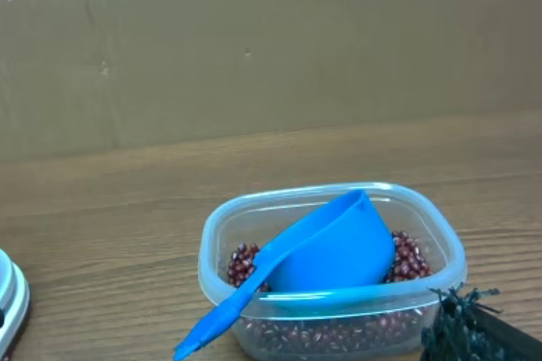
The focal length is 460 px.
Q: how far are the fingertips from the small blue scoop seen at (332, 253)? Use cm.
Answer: ~17.7 cm
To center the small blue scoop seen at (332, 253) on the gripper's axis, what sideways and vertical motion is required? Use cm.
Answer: right: 6.6 cm, then down: 8.8 cm
